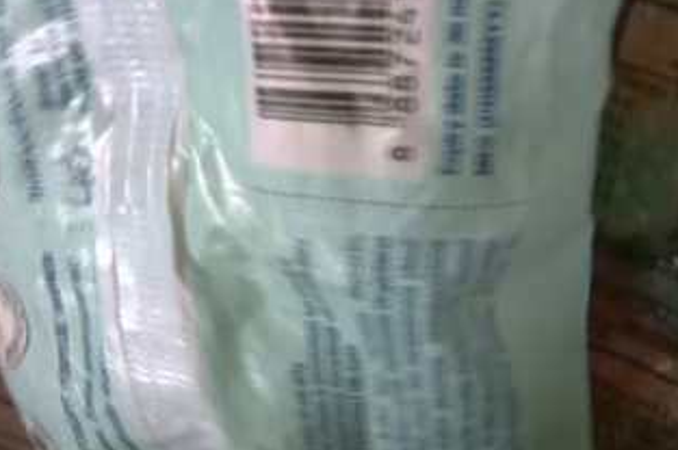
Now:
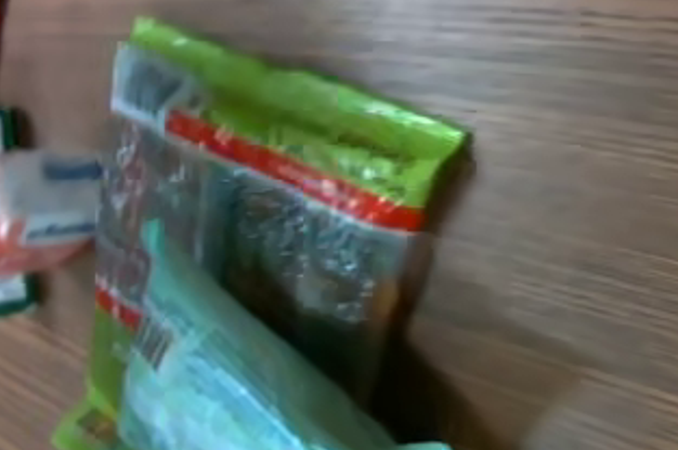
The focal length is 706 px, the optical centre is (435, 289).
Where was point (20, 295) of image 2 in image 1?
out of view
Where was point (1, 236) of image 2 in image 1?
out of view
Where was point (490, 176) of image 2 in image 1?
out of view
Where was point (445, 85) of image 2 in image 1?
out of view
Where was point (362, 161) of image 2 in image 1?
out of view
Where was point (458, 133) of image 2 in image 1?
out of view
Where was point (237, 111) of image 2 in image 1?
out of view
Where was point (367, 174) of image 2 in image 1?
out of view
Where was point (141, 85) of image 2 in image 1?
out of view
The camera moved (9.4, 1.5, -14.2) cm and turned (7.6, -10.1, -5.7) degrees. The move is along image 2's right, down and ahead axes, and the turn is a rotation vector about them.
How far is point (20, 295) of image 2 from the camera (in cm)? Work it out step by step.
In image 1: out of view, so can't triangulate
Depth: about 32.4 cm
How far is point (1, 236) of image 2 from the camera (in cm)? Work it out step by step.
In image 1: out of view, so can't triangulate
Depth: about 24.3 cm
